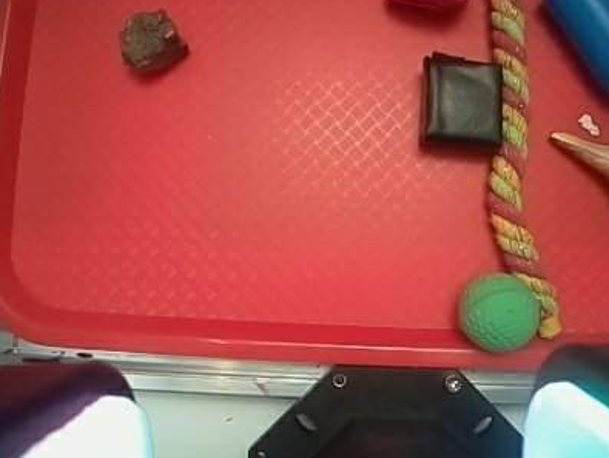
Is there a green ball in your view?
Yes, there is.
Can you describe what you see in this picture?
I see a red tray holding a brown rocky lump, a black wallet-like item, a colourful twisted rope-like strand, a green ball and a few partly visible objects, with parts of a gripper along the bottom edge.
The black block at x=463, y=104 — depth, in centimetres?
27.1
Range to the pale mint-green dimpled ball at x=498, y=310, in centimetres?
26.1
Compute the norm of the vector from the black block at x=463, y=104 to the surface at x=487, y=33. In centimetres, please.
5.8
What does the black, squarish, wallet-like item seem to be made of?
It seems to be made of leather or a leather-like material.
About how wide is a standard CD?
A standard CD is about 12 centimetres across.
